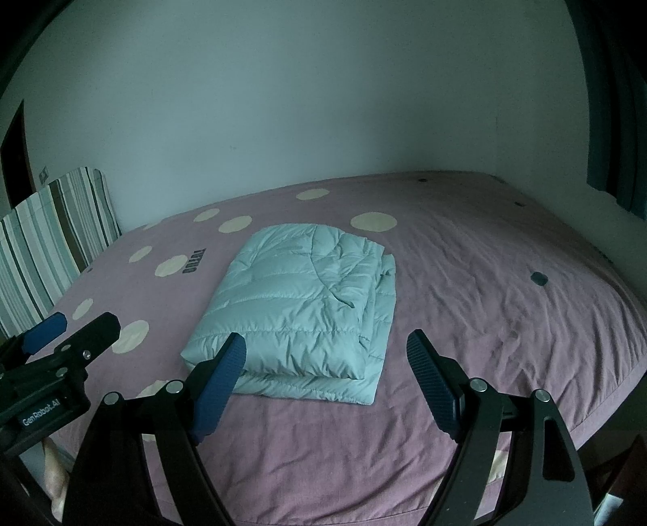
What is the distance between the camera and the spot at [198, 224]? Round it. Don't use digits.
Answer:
Twenty-eight inches.
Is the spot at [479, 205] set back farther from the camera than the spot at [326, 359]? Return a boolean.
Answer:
True
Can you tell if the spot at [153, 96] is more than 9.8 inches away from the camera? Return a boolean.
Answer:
True
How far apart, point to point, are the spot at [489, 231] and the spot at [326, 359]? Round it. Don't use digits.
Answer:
Eighteen inches.
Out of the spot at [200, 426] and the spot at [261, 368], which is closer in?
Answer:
The spot at [200, 426].
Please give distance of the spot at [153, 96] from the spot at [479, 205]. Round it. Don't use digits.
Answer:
Forty-seven inches.
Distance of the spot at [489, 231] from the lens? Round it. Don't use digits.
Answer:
Eighteen inches.
